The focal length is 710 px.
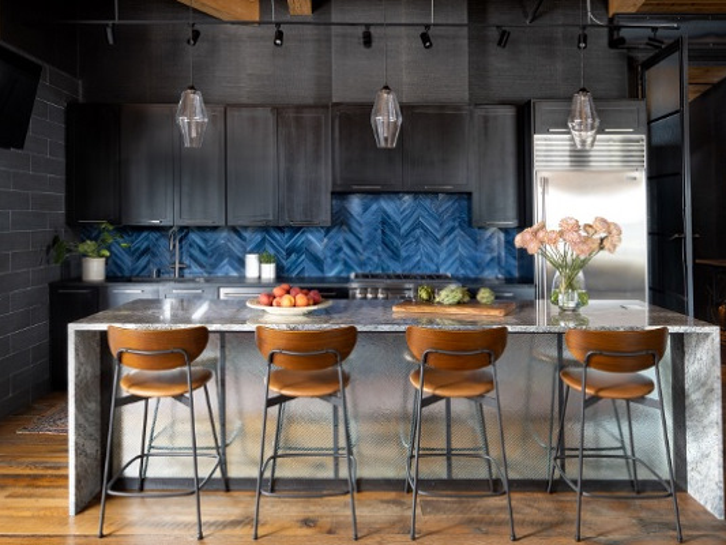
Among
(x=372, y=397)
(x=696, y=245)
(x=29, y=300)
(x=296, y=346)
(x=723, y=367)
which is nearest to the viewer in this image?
(x=296, y=346)

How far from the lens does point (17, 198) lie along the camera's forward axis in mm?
5448

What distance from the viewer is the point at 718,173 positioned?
8860 mm

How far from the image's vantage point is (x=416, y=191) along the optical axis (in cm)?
622

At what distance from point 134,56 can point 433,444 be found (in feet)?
15.4

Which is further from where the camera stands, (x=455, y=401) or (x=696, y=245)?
(x=696, y=245)

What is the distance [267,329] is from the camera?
322cm

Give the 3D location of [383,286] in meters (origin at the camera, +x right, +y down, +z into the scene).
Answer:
(0.17, 0.12, 5.90)

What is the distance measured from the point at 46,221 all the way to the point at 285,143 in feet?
6.95

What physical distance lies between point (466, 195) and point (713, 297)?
13.2ft

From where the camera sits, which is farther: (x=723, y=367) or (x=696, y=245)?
(x=696, y=245)

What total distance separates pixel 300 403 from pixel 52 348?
324 cm

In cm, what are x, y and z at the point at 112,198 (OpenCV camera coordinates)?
(-220, -65, 622)

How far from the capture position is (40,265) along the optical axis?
5.87 meters

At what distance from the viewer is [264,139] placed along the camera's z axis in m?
6.21

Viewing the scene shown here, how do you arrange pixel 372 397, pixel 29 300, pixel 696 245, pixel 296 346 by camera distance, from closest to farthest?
pixel 296 346 < pixel 372 397 < pixel 29 300 < pixel 696 245

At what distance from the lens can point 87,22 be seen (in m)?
5.44

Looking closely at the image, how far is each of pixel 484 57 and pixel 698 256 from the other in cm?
461

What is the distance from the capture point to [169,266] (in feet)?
21.6

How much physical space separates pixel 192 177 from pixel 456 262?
2.51 m

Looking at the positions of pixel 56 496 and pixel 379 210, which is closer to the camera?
pixel 56 496

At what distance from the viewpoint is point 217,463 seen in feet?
12.4

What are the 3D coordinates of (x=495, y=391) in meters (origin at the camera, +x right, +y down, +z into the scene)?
(0.68, 0.61, 3.67)
